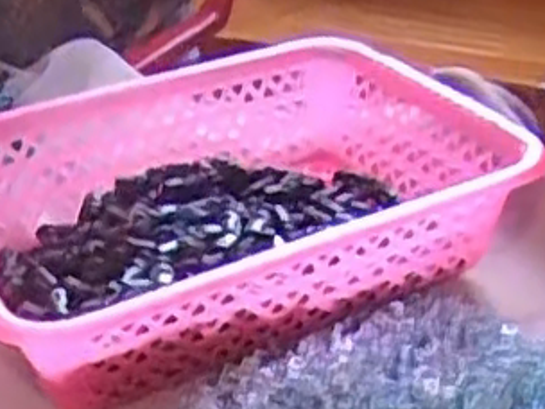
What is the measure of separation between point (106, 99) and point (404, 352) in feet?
0.791

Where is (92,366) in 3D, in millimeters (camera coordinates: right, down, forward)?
(-80, 72, 468)

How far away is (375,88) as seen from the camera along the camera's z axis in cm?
68.8

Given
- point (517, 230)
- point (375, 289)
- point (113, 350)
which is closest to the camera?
point (113, 350)

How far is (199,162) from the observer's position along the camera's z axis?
668 millimetres

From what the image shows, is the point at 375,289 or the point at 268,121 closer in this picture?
the point at 375,289

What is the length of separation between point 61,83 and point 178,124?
15.7cm

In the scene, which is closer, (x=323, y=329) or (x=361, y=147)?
(x=323, y=329)

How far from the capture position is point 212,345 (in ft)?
1.666

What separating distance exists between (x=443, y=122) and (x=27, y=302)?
0.267 meters

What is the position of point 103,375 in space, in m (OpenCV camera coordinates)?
(-0.077, 0.078, 0.476)

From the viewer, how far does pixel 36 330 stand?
0.439 m

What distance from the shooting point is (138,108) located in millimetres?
647

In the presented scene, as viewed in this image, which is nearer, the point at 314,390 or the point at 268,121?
the point at 314,390

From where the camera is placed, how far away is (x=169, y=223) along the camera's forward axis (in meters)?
0.584

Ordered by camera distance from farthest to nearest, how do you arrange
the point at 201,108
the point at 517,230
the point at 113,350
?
1. the point at 201,108
2. the point at 517,230
3. the point at 113,350

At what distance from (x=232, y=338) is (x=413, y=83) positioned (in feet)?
0.768

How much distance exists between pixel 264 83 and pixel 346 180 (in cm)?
8.7

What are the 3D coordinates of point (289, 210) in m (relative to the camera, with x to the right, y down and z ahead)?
(0.010, 0.004, 0.629)

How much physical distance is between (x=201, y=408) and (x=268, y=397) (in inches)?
1.21

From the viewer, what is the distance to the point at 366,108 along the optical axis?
2.283 ft

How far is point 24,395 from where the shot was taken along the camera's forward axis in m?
0.505

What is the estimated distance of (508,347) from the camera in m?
0.515
